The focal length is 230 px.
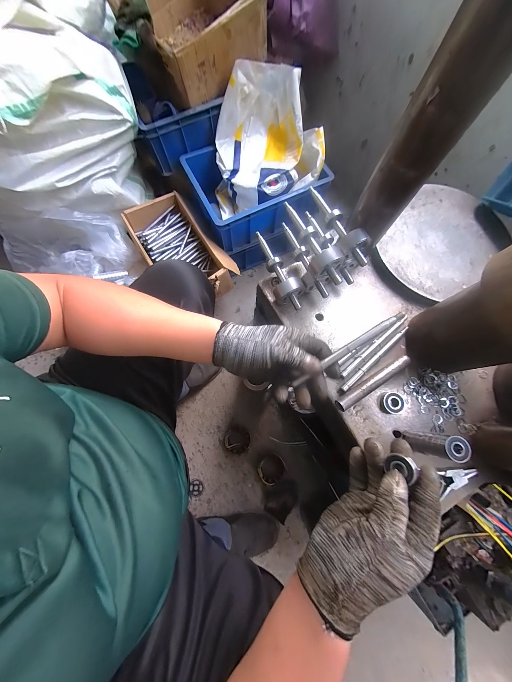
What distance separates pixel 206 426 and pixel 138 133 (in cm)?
88.0

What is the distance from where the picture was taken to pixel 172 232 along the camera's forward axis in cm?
76.9

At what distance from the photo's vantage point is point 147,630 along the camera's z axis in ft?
0.982

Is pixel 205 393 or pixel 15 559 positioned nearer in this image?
pixel 15 559

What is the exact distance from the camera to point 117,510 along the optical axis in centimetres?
26.2

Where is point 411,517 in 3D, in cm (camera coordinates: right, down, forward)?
(15.2, 17.3, 22.6)

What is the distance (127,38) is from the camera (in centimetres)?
52.7

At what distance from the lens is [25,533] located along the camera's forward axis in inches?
6.91

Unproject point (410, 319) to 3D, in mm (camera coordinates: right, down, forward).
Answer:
(277, -38, 416)

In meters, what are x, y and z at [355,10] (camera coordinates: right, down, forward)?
(0.304, -1.015, 0.713)

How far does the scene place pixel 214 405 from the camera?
0.796 metres

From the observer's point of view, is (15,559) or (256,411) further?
(256,411)

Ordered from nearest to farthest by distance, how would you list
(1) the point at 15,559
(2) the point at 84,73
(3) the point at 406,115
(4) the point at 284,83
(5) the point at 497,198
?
1. (1) the point at 15,559
2. (3) the point at 406,115
3. (5) the point at 497,198
4. (2) the point at 84,73
5. (4) the point at 284,83

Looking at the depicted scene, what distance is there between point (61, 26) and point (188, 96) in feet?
0.902

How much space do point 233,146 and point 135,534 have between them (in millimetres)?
956

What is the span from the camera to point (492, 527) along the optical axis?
39.0cm

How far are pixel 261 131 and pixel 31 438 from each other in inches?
37.91

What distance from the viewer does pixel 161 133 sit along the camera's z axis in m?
0.654

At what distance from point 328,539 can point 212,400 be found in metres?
0.613

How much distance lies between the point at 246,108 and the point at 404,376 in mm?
833

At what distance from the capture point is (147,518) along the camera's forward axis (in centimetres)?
28.7

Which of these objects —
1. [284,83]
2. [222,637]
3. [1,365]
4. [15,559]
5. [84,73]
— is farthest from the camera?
[284,83]

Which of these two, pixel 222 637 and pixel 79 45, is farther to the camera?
pixel 79 45
